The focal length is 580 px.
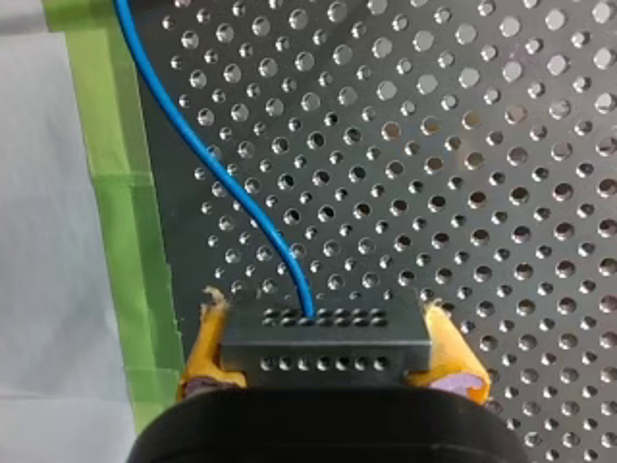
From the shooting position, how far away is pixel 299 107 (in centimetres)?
30.7

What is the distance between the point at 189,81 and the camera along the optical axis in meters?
0.318

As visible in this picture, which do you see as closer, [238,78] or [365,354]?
[365,354]

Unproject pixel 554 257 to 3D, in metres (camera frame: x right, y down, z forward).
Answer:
(0.125, 0.013, 0.295)

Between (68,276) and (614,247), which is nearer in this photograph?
(614,247)

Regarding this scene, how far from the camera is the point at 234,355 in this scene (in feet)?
0.379

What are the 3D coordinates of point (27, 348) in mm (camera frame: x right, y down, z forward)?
(-196, 82, 409)

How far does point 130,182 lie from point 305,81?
0.121 metres

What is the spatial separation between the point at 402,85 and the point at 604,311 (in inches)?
6.11

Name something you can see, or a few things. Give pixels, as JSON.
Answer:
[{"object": "blue cable", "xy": [218, 172]}]

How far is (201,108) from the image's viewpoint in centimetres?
32.0

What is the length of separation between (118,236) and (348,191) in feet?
0.479

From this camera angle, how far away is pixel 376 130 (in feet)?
0.985

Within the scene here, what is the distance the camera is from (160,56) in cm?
31.8

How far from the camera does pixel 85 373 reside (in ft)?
1.300

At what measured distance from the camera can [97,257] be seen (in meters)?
0.366

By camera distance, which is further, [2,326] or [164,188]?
[2,326]

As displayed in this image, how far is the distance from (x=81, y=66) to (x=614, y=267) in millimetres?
305
